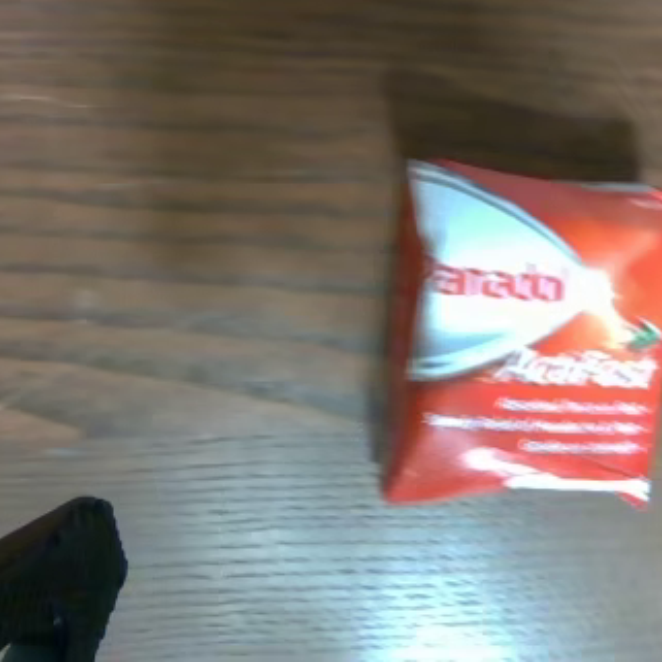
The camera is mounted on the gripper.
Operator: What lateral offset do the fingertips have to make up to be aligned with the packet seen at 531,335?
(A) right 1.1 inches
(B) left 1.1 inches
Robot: A
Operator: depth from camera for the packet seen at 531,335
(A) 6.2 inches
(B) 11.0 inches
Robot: A
